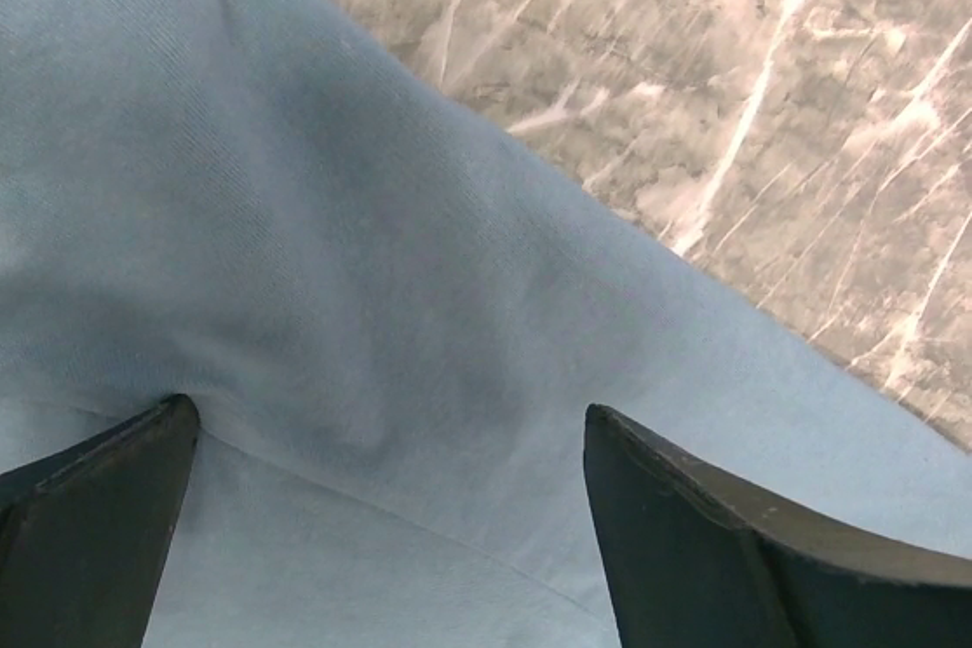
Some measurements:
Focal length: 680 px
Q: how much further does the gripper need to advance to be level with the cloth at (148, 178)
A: 2.1 centimeters.
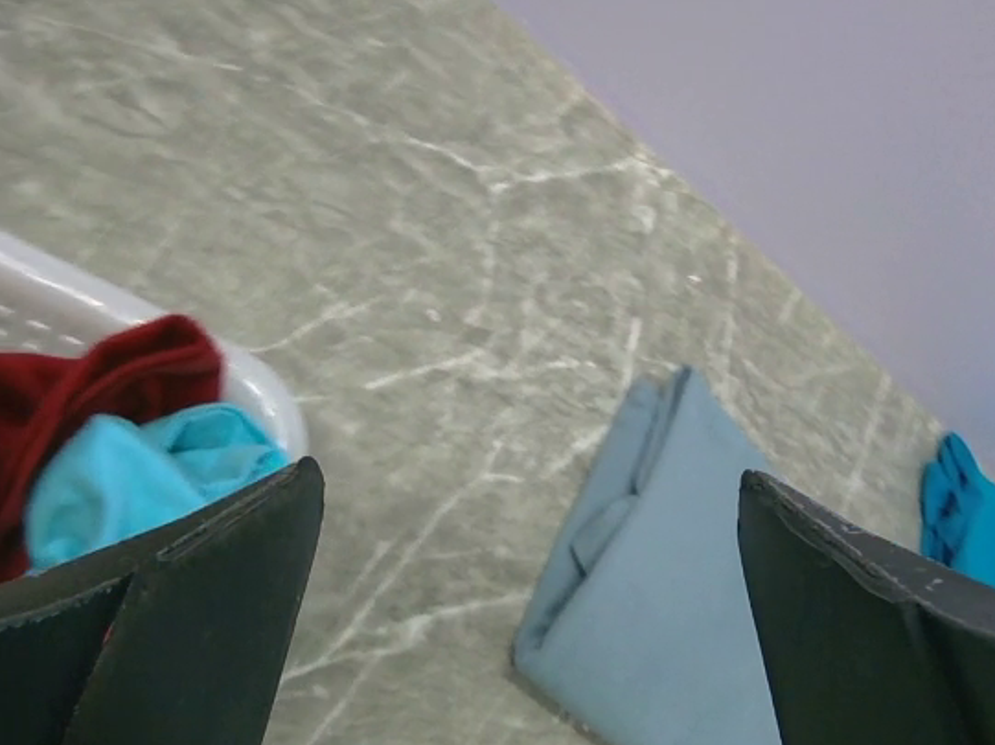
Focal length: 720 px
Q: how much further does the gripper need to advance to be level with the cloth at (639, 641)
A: 8.1 centimeters.
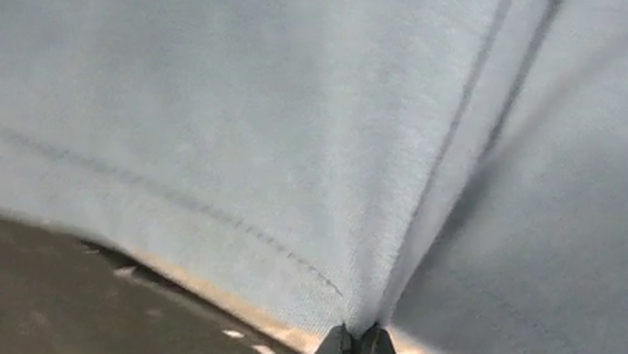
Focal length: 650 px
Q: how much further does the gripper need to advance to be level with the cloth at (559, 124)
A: 1.3 centimeters.
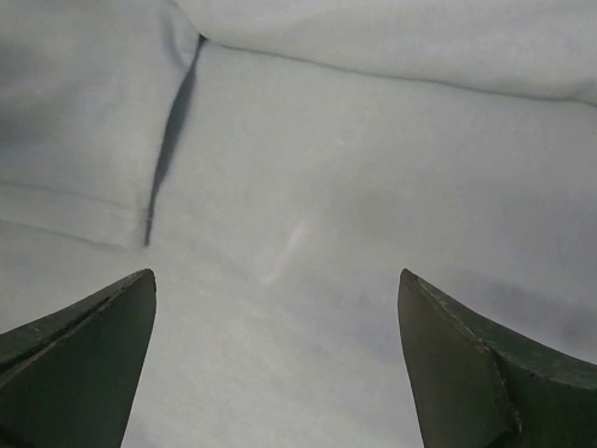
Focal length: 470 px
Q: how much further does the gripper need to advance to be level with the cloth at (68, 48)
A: 15.1 centimeters.
